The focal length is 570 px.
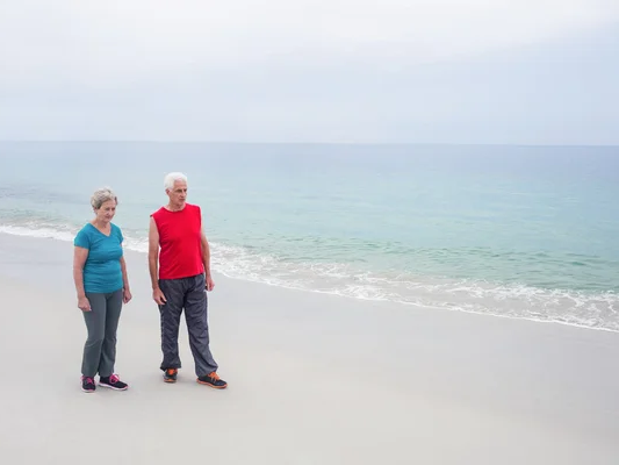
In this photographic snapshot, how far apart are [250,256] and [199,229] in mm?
8772

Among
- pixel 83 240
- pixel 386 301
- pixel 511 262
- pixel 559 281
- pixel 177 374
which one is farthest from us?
pixel 511 262

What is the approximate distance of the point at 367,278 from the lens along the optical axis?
11024 millimetres

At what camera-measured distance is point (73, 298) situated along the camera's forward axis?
25.7 ft

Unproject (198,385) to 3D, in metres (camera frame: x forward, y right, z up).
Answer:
(4.81, -0.95, -1.30)

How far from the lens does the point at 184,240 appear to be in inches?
176

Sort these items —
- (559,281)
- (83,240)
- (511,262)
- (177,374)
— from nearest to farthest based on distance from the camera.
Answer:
(83,240) → (177,374) → (559,281) → (511,262)

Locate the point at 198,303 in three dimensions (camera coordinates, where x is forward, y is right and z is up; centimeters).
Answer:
(467, -92, -59)

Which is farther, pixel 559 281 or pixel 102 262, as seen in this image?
pixel 559 281

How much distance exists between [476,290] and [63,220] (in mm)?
14265

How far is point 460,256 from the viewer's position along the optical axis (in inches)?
576

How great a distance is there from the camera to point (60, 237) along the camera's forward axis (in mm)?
14564

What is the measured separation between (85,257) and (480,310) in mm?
6283

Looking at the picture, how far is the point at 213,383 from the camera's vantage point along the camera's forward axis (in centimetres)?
476

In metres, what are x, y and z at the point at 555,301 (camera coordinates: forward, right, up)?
(9.67, 4.17, -1.17)

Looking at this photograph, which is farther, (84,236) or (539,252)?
(539,252)

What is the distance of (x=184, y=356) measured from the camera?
5633 millimetres

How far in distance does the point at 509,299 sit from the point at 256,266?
504 cm

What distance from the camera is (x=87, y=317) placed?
4261 mm

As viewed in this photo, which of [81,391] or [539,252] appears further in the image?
[539,252]

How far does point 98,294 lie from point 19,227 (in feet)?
46.1

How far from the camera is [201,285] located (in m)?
4.67

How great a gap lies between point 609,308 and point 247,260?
7.09 meters
